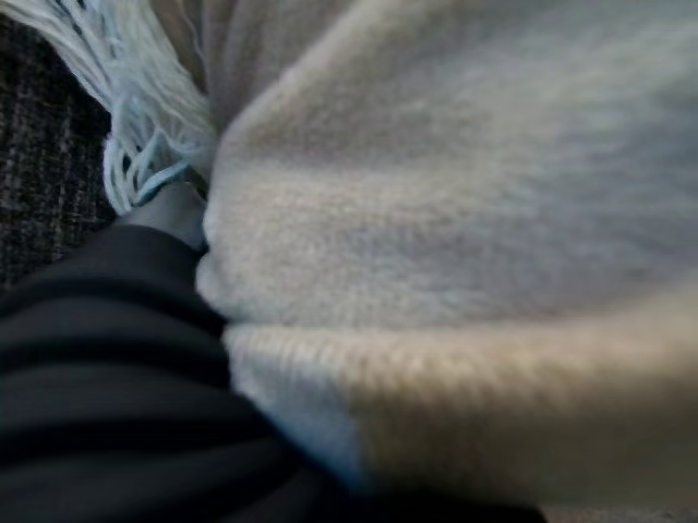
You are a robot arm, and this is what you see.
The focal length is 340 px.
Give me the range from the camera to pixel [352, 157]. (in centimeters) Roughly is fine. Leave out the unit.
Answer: 6
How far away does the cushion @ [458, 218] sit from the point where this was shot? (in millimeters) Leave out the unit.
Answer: 51
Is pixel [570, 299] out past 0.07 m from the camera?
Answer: no
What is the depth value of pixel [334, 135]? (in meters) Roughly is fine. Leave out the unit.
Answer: 0.06
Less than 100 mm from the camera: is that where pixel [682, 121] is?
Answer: yes
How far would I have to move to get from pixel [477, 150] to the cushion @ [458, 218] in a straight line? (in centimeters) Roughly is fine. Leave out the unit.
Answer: 1
